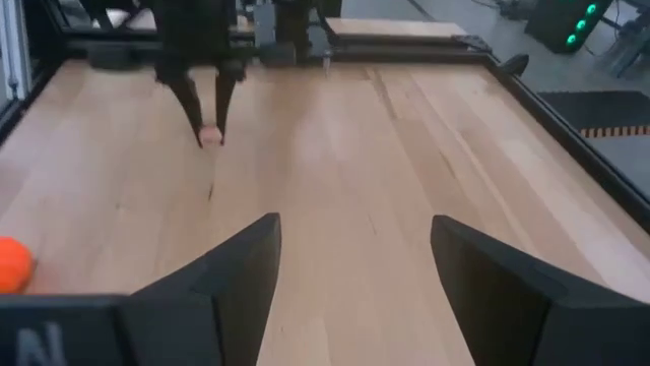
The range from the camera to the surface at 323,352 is 0.257 metres.
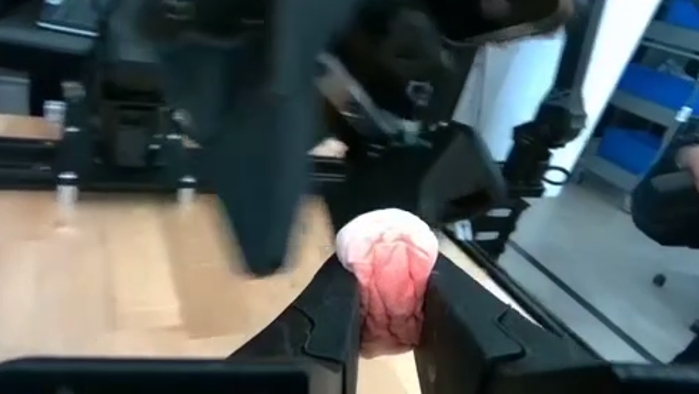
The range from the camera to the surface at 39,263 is 0.338 metres.
